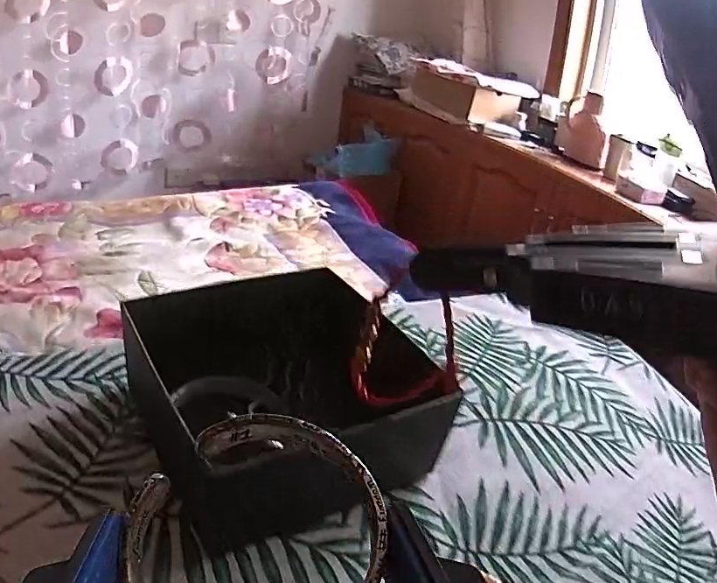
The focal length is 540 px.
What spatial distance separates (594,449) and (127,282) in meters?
0.864

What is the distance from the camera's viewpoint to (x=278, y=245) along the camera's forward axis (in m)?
1.191

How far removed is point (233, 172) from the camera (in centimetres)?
212.9

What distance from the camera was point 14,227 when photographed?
1.069m

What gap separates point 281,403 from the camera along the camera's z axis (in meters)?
0.286

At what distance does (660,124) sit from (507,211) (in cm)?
72.1

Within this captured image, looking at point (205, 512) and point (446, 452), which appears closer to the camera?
point (205, 512)

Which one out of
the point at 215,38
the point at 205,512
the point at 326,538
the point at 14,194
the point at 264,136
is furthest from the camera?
the point at 264,136

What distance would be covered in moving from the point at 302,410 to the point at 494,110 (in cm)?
170.3

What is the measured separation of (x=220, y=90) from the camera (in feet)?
6.395

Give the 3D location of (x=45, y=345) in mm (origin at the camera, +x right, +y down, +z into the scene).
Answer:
(-470, 70, 715)

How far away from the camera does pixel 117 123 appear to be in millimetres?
1802

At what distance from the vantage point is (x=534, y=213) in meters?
1.544

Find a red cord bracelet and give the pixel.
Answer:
(450,345)

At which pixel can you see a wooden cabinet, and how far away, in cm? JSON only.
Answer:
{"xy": [501, 196], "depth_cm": 164.4}

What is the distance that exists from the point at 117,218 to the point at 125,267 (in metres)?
0.269

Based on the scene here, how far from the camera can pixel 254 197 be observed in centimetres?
141.6

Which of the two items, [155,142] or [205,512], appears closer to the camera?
[205,512]

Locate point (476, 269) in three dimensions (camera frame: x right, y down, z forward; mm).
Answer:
(44, -9, 196)

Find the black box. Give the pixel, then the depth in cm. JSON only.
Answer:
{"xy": [414, 450], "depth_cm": 24.3}
